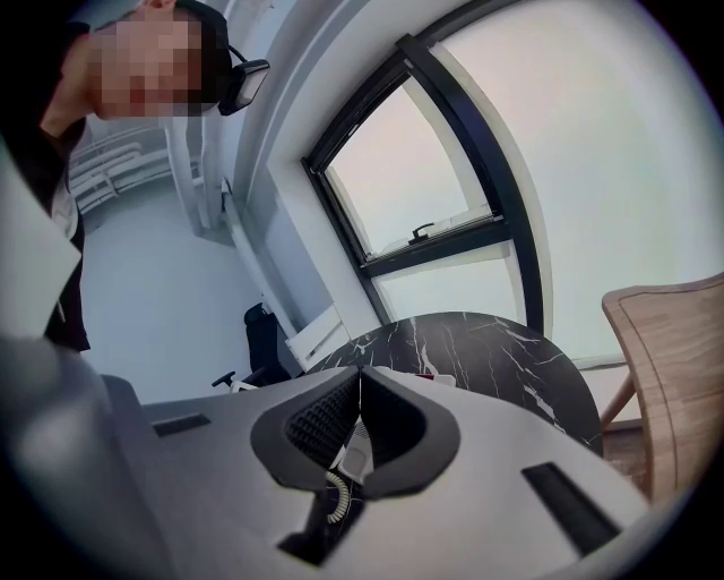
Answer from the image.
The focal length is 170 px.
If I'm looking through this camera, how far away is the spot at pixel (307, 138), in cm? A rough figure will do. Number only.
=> 81
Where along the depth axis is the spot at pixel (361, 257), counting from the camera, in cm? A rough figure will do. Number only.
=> 113
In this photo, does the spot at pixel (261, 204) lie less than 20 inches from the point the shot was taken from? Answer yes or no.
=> no
